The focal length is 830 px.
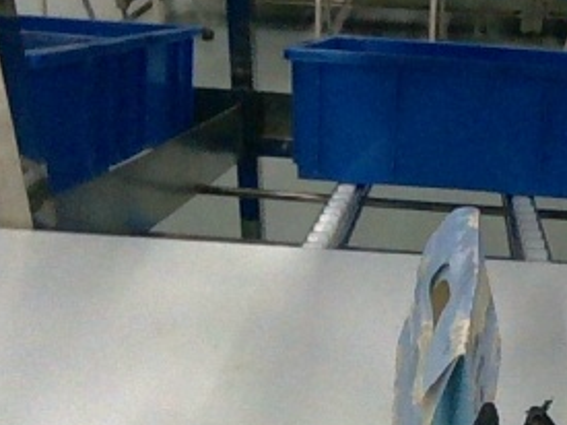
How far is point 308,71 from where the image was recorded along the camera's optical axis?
3.455 feet

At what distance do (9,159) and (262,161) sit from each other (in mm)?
897

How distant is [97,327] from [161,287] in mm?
57

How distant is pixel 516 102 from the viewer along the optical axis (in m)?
1.004

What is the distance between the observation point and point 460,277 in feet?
1.130

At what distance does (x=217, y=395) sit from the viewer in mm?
519

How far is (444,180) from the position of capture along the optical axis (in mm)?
1062

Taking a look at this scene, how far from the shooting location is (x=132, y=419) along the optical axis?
50.6cm

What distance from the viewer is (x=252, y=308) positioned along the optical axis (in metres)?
0.600

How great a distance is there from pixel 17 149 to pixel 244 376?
280mm

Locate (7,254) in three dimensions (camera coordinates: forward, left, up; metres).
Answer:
(0.683, 0.207, -0.033)

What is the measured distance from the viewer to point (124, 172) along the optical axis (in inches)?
36.83

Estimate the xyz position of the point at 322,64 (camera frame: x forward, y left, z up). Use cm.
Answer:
(104.8, -5.1, 18.3)

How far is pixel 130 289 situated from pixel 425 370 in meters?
0.355

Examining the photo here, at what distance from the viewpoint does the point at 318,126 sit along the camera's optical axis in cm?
107.5

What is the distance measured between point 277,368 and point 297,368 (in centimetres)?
1.3

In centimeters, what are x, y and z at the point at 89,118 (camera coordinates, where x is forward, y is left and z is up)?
(103.2, 22.1, 10.9)
